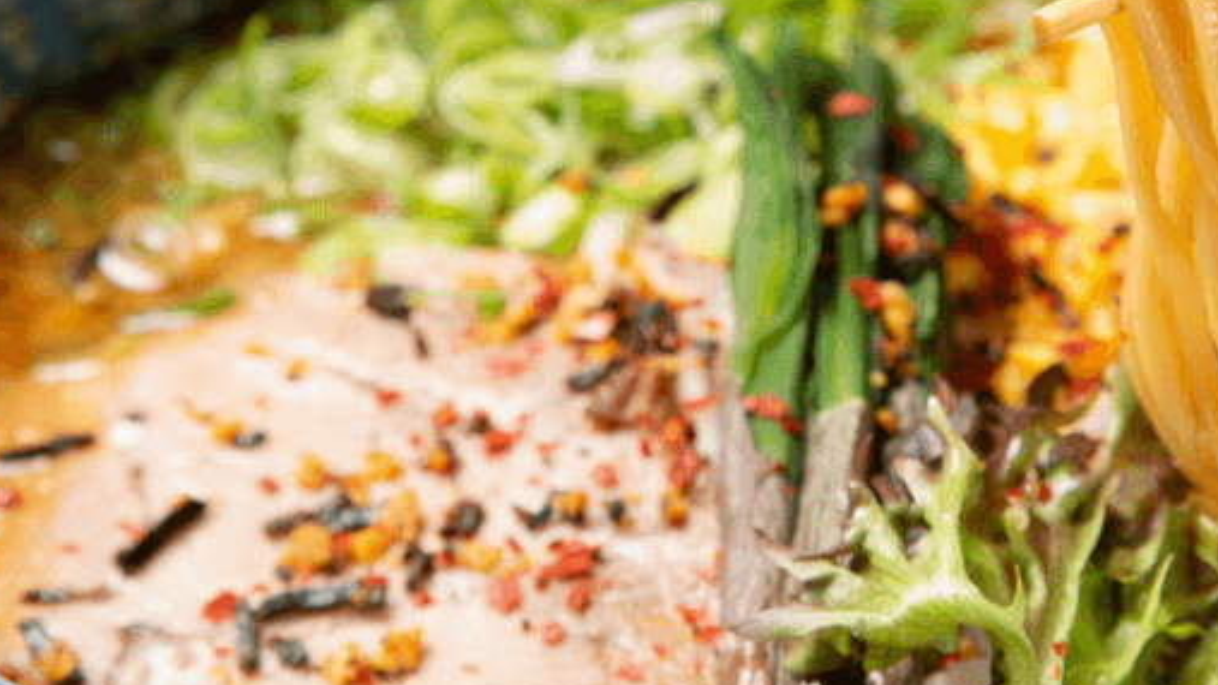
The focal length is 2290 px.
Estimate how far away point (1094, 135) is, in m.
0.306
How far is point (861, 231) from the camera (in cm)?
27.9
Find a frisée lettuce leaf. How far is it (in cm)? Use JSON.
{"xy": [1046, 611], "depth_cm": 23.3}
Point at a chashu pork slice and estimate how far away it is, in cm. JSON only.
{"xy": [496, 597], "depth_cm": 25.6}
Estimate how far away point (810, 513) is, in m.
0.252
